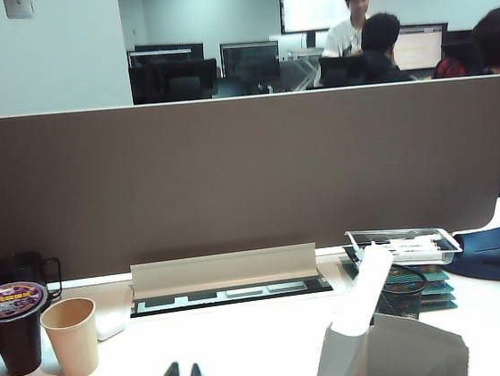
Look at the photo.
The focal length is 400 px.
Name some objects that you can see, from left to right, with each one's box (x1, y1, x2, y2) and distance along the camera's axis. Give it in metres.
computer monitor: [220, 40, 280, 84]; 4.201 m
white paper roll: [332, 243, 394, 337]; 0.269 m
clear plastic tray: [346, 229, 462, 265]; 0.733 m
black mesh pen holder: [376, 265, 427, 320]; 0.575 m
computer monitor: [394, 23, 447, 71]; 4.374 m

